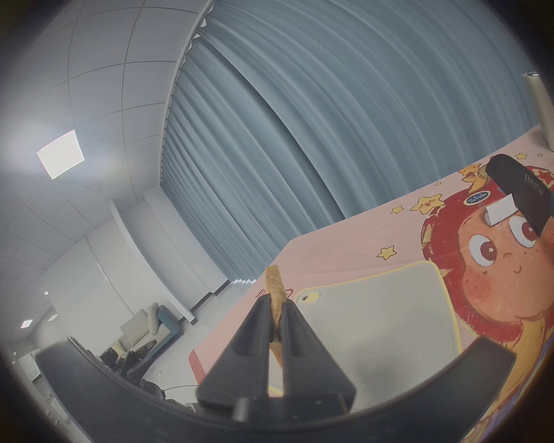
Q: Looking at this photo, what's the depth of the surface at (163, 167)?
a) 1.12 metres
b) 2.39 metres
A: b) 2.39 metres
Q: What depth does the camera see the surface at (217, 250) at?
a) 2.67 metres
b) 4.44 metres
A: a) 2.67 metres
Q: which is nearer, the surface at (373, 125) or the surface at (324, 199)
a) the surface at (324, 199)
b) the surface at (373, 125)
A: b) the surface at (373, 125)
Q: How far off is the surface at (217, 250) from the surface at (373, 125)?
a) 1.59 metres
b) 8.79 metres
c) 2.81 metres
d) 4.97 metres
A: c) 2.81 metres
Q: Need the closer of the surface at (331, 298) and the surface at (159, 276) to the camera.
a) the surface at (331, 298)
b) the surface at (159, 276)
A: a) the surface at (331, 298)
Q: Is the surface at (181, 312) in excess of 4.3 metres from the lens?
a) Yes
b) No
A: b) No
